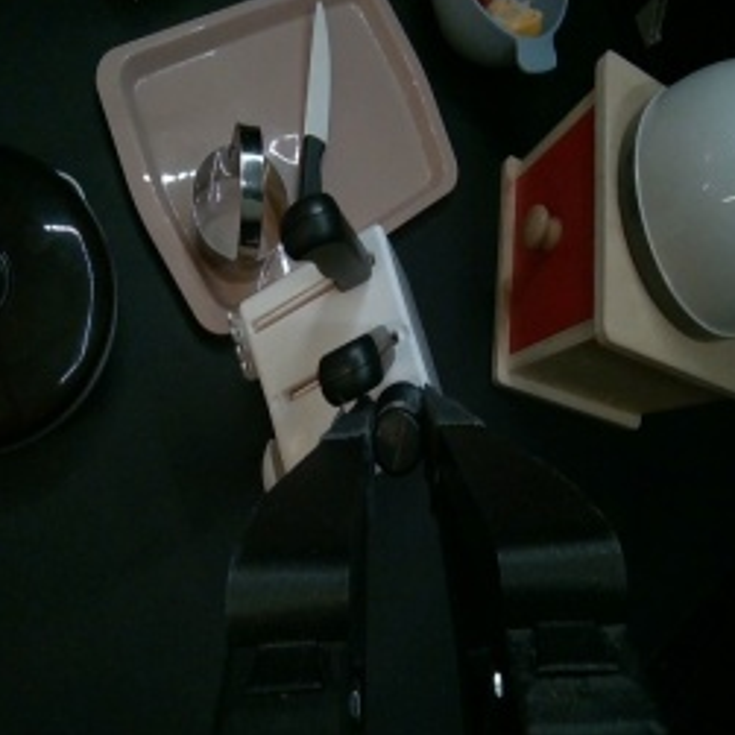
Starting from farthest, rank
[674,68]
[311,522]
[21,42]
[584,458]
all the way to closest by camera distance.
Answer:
1. [674,68]
2. [584,458]
3. [21,42]
4. [311,522]

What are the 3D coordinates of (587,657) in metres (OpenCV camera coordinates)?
(0.034, 0.033, 0.070)

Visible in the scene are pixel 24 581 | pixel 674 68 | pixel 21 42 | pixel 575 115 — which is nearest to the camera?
pixel 24 581

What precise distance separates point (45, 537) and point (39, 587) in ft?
0.060

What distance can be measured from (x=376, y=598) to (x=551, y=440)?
17.1 cm

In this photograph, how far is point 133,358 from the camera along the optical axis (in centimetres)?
26.4

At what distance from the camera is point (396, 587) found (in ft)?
0.984

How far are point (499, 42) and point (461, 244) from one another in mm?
117

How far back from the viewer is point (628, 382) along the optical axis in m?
0.321

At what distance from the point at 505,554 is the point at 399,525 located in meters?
0.240

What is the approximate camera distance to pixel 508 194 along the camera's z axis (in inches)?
14.81

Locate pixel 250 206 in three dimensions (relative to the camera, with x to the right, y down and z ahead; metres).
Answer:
(-0.060, -0.062, 0.235)

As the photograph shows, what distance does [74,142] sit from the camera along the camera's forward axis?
0.888 ft

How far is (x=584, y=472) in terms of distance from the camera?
370mm

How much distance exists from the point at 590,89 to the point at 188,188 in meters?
0.385

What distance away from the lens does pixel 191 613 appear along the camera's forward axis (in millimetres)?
255

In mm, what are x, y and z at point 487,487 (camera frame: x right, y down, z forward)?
(23, 17, 89)

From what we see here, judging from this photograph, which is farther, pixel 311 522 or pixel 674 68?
pixel 674 68

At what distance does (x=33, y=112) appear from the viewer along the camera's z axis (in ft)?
0.870

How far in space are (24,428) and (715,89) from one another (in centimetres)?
37.7

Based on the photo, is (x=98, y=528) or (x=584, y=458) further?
(x=584, y=458)

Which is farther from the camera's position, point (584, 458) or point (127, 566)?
point (584, 458)

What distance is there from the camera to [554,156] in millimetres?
334
